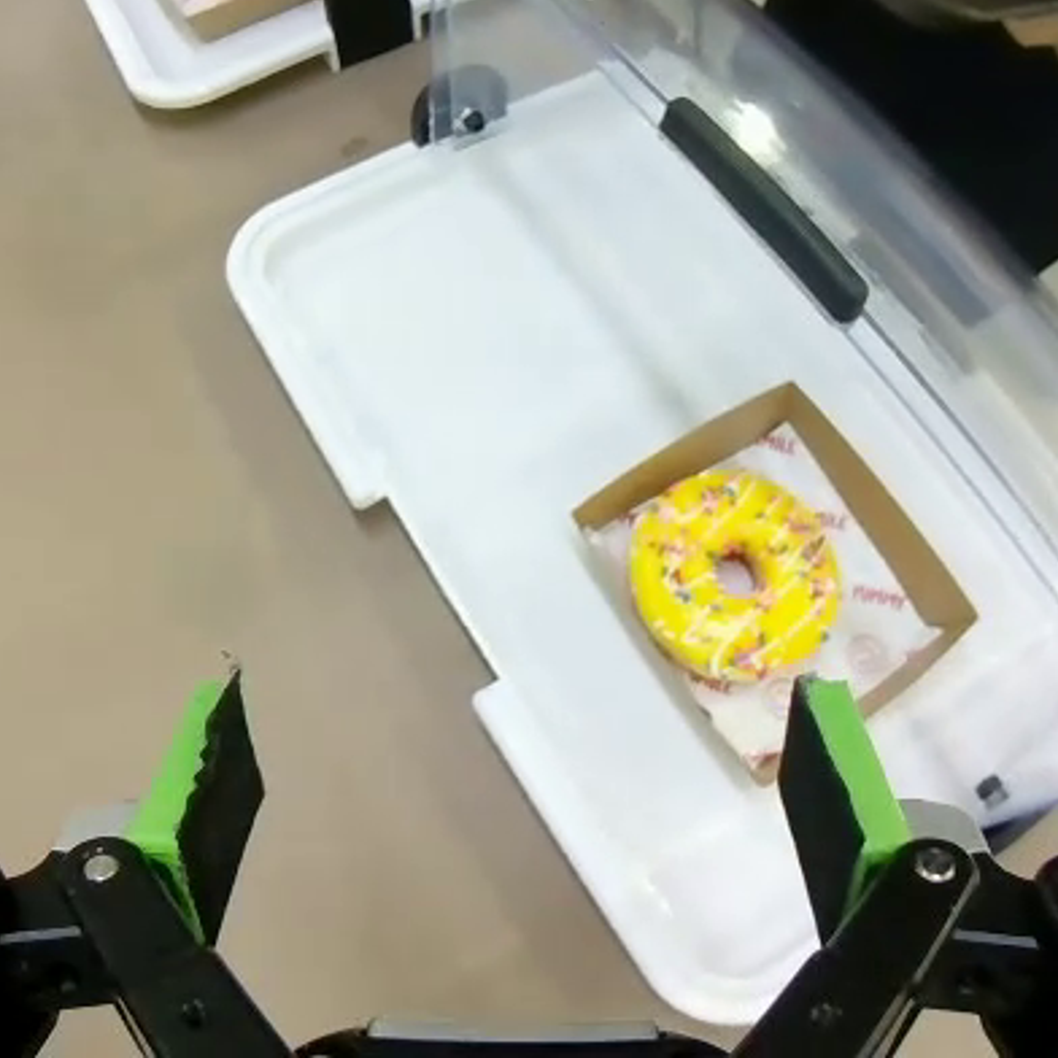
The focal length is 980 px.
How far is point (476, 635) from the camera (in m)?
0.407
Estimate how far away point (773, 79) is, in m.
0.342
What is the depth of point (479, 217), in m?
0.525
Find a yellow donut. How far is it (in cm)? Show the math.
Position in the image: (732, 638)
Edges: (691, 479), (774, 667)
Size in the image = √((774 - 691)² + (667 - 479)²) = 206 px
Real size ≈ 8.9 cm
Depth = focal length · real size / size in the image = 980 · 8.9 / 206 = 42.3 cm
